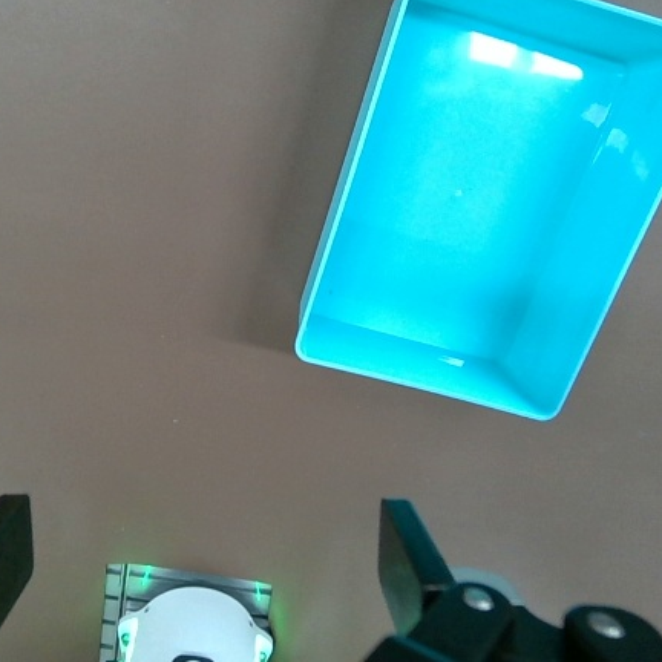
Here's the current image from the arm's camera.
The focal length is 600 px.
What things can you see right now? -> I can see an empty blue bin, a white rounded device with green lights, and parts of a black gripper on a brownish surface.
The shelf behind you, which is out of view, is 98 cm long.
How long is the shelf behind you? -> 98 cm
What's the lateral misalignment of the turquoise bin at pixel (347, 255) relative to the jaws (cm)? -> right: 11
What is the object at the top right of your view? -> An empty bright blue bin
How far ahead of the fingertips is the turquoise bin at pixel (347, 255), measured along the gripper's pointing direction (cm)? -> 42
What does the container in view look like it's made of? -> It looks like it's made of smooth, shiny plastic.
